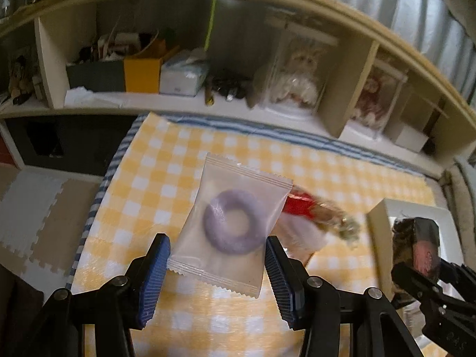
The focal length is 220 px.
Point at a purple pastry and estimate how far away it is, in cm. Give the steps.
Position in the image: (234, 199)
Edges: (230, 189), (238, 254)
Size in pixels = √((238 - 230)² + (254 - 189)²) = 65 px
Actual size ≈ 3.9 cm
Depth = focal length × actual size / size in pixels = 220 × 3.9 / 65 = 13.2 cm
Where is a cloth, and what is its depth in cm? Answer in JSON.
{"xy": [207, 337], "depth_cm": 19.5}
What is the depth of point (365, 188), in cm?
36.3
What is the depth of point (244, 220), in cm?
12.6
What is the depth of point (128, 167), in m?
0.296
